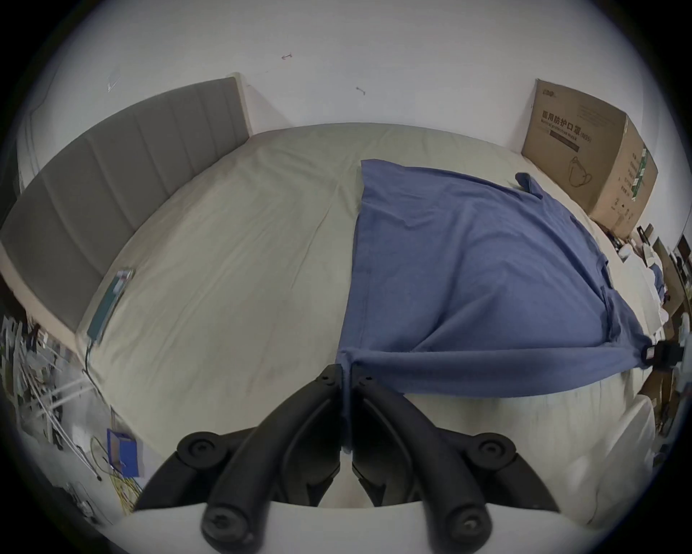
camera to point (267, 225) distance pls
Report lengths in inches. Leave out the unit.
11.5
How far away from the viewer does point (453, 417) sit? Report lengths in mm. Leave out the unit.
129
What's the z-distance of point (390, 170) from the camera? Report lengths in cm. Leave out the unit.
37.7
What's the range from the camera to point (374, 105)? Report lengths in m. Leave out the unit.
0.739
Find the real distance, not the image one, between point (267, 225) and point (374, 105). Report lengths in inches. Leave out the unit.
35.2
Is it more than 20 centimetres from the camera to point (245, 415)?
no
